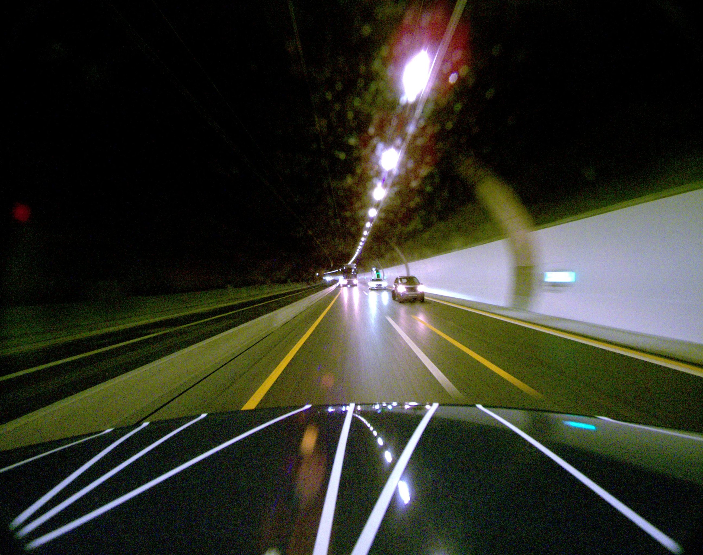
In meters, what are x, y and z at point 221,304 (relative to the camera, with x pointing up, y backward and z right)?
(-1.63, -16.71, -8.91)

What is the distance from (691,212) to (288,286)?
3717 centimetres

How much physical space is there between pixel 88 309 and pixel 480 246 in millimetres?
17104

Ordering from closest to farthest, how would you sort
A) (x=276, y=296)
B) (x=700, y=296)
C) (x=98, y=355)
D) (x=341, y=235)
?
(x=700, y=296)
(x=98, y=355)
(x=276, y=296)
(x=341, y=235)

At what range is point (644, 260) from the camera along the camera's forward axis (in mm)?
5807

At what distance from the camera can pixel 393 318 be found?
9.59 meters

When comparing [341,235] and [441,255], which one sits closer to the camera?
[441,255]

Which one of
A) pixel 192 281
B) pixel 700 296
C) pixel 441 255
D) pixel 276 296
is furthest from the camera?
pixel 276 296

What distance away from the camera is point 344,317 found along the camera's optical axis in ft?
34.1

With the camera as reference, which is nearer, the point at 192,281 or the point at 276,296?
the point at 192,281

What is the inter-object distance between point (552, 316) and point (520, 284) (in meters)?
2.09

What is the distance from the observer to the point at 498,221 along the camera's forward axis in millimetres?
10525

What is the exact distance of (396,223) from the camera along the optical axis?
22.1 meters

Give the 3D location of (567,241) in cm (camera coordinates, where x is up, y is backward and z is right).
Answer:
(120, -773, 672)

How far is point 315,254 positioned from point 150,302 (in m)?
38.5

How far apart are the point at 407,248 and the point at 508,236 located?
15.8 m

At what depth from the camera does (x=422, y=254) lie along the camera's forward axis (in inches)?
896

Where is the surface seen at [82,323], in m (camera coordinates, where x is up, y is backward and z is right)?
(-1.53, -8.81, -9.66)

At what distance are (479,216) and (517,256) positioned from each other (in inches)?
100

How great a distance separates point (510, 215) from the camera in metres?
9.71

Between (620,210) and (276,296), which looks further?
(276,296)

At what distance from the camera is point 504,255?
439 inches

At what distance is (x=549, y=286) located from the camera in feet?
28.4
